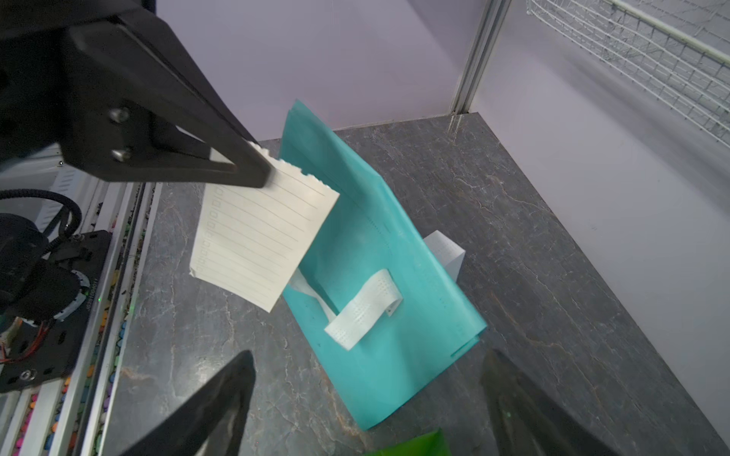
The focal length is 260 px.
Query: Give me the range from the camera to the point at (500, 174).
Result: It's roughly 524mm from the lens.
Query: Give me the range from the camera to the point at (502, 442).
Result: It's roughly 79mm from the lens.
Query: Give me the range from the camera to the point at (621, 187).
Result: It's roughly 366mm from the lens.
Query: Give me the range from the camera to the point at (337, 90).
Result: It's roughly 556mm from the lens.
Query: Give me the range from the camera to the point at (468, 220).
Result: It's roughly 461mm from the lens.
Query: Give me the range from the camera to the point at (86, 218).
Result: It's roughly 424mm from the lens.
